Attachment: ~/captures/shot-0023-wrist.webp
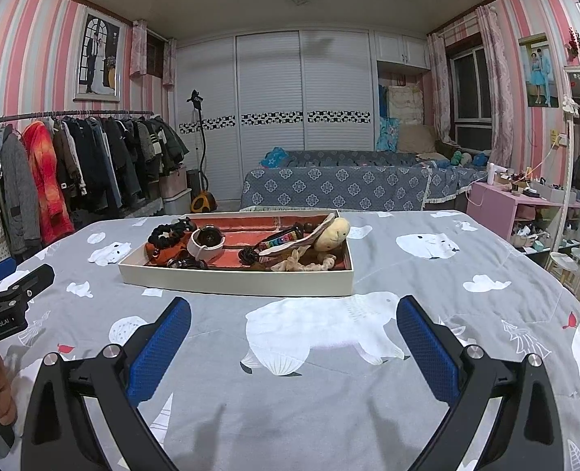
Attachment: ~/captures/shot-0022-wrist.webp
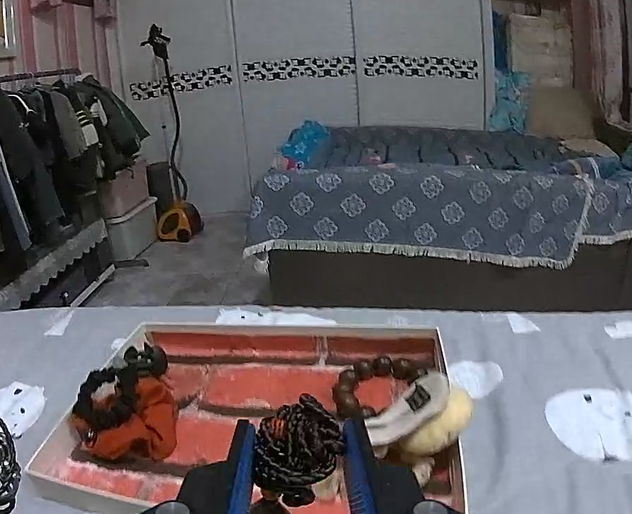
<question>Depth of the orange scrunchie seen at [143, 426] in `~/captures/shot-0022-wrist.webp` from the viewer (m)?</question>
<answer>0.31 m, roughly.</answer>
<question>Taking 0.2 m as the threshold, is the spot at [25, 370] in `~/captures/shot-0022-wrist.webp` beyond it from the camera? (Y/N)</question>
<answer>Y</answer>
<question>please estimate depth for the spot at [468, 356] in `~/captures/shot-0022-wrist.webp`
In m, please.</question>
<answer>About 0.42 m from the camera.</answer>
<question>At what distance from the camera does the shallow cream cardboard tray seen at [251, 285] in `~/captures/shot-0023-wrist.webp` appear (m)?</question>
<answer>Looks like 0.29 m.</answer>
